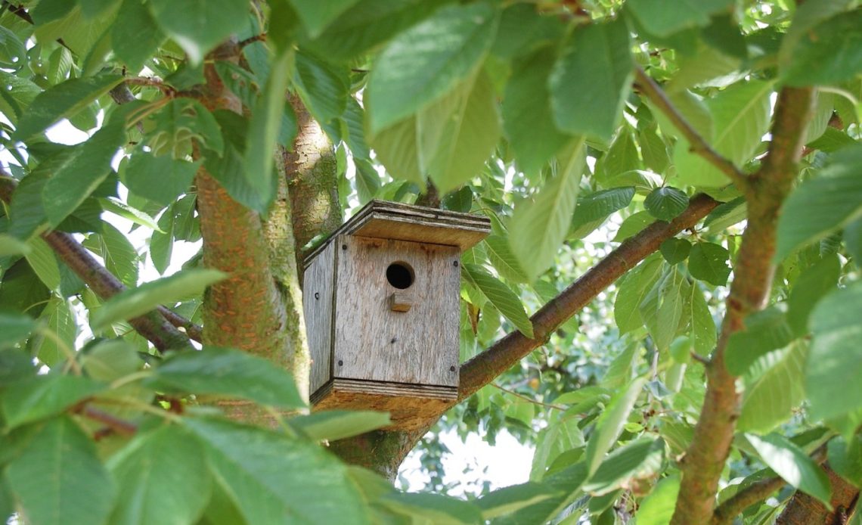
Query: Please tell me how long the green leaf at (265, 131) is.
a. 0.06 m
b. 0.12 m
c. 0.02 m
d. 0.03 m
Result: b.
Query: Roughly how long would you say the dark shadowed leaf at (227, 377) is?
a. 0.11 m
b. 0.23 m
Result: a.
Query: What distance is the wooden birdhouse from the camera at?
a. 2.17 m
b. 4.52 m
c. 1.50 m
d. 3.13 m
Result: a.
